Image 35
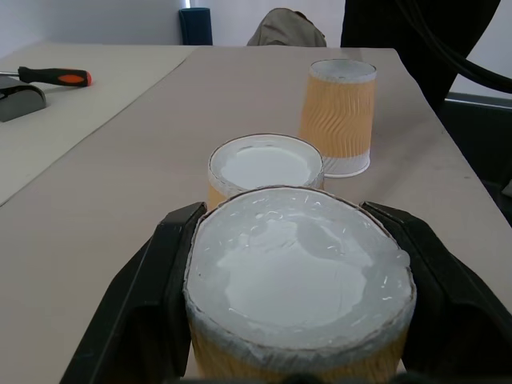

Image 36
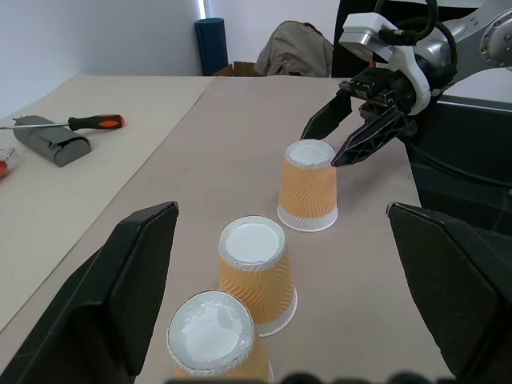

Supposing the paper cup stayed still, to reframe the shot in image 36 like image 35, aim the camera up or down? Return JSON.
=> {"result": "down"}
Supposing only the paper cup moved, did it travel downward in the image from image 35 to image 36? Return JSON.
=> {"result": "yes"}
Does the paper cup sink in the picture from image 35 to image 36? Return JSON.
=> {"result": "yes"}
